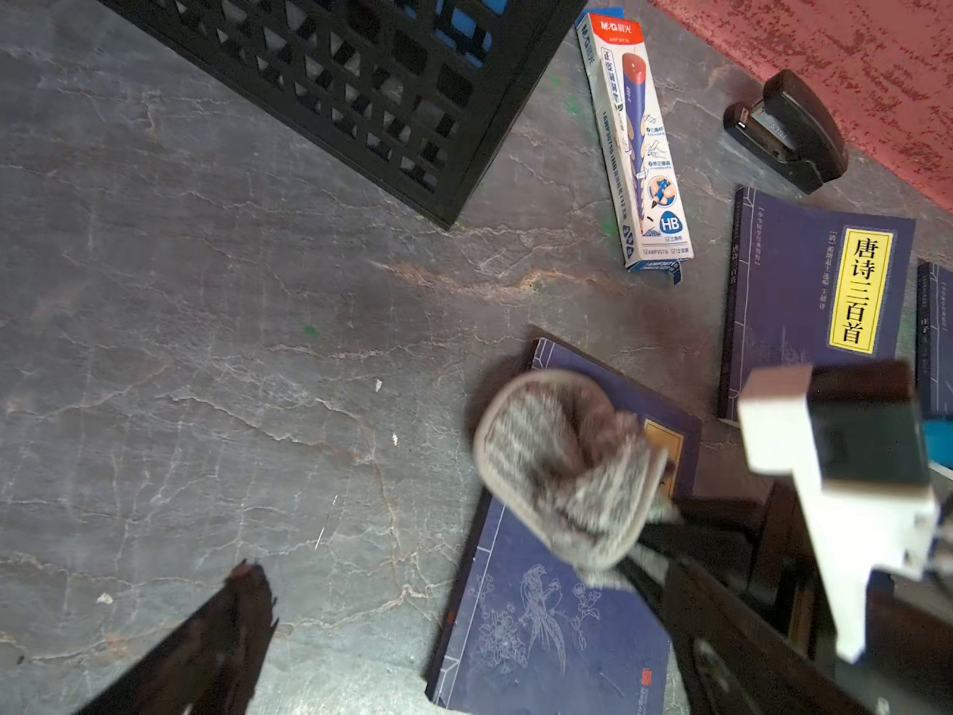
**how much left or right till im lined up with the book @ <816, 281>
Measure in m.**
0.279 m right, more or less.

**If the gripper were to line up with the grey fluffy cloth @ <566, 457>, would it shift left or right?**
The grey fluffy cloth @ <566, 457>? right.

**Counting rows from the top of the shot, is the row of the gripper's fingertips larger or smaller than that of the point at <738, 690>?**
The row number is smaller for the gripper's fingertips.

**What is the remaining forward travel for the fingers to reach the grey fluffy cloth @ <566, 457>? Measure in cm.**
10.6 cm ahead.

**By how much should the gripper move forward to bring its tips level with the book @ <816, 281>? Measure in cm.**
24.9 cm or so.

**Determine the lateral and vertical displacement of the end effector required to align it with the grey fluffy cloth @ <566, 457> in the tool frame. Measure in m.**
Shift 0.052 m right and 0.055 m down.

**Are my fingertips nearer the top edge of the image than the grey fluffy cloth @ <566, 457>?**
No.

